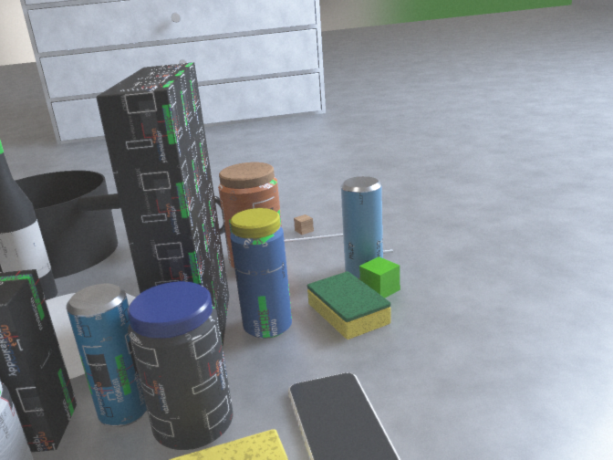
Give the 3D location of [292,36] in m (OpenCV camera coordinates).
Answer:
(-0.043, -0.580, 1.642)

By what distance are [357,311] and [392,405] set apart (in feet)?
0.42

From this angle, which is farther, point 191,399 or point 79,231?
point 79,231

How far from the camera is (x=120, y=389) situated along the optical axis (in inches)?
19.90

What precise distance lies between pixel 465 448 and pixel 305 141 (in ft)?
3.55

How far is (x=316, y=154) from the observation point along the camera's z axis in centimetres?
133.4

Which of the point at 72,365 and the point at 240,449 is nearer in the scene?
the point at 240,449

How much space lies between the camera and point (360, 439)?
0.48 meters

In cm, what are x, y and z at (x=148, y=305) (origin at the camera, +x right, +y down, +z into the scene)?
(-13.5, 6.4, 46.4)

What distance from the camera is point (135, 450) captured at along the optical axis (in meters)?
0.50

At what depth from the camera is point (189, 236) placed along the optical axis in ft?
1.64

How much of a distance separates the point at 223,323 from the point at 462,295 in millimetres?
302

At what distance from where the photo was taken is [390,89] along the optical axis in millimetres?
2035

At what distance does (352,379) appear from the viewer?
55.6 cm

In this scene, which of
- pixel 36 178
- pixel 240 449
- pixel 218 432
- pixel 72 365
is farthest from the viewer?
pixel 36 178

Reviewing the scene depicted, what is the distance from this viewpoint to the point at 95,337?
479mm

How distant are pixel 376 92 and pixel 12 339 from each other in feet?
5.71
